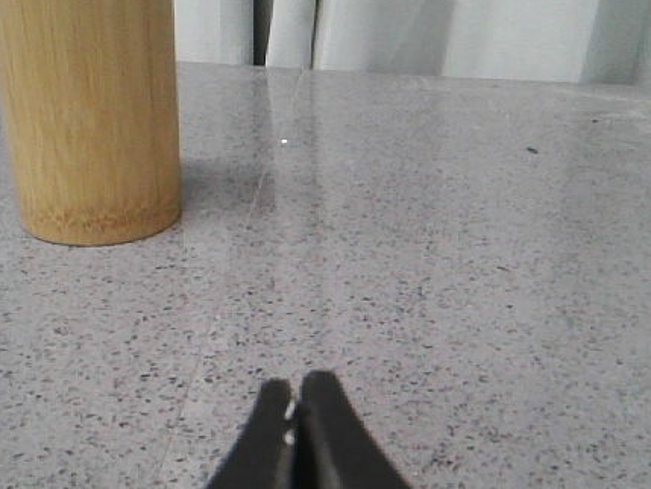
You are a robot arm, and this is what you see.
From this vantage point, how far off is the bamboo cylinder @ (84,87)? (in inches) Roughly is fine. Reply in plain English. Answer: Roughly 12 inches.
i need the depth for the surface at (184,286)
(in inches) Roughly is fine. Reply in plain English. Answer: I'd estimate 12 inches.
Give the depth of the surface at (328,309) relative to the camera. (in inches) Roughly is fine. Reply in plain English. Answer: Maybe 12 inches.
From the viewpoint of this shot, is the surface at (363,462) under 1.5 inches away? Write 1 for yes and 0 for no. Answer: 0
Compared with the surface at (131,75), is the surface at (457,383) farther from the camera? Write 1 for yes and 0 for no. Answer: 0
